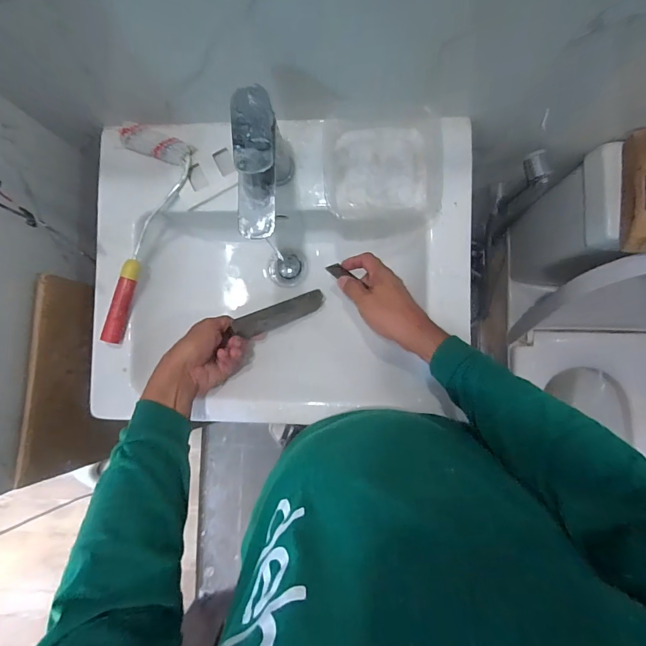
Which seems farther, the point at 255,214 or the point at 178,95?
the point at 178,95

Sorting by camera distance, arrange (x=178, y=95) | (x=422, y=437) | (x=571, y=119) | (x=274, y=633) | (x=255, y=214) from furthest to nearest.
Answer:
(x=571, y=119) > (x=178, y=95) > (x=255, y=214) > (x=422, y=437) > (x=274, y=633)

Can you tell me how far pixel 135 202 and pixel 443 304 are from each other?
0.49 m

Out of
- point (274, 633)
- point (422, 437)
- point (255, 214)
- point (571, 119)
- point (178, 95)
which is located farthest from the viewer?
point (571, 119)

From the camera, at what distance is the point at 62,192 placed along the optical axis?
0.62m

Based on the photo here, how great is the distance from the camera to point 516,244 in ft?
3.07

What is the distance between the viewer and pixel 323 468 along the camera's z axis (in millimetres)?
343

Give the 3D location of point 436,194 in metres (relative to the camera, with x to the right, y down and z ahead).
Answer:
(0.156, -0.176, 0.531)

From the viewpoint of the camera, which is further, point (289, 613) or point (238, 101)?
point (238, 101)

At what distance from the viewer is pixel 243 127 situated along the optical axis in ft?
1.31

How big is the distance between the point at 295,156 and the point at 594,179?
473mm

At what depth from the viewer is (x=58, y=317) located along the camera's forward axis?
0.58m

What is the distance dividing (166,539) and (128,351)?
0.28m

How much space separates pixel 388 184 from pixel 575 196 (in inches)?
14.10

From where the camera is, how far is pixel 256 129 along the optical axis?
403mm

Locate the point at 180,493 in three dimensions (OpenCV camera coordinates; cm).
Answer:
(-15.7, 18.7, 42.5)

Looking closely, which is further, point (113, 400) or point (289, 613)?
point (113, 400)

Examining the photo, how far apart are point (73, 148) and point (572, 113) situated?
2.570 feet

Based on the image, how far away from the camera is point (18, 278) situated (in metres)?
0.54

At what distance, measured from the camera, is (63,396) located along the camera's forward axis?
59.0 centimetres

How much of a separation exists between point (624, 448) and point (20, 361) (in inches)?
28.18

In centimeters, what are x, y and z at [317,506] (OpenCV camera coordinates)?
(-0.4, 14.5, 30.5)

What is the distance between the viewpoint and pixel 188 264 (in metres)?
0.64
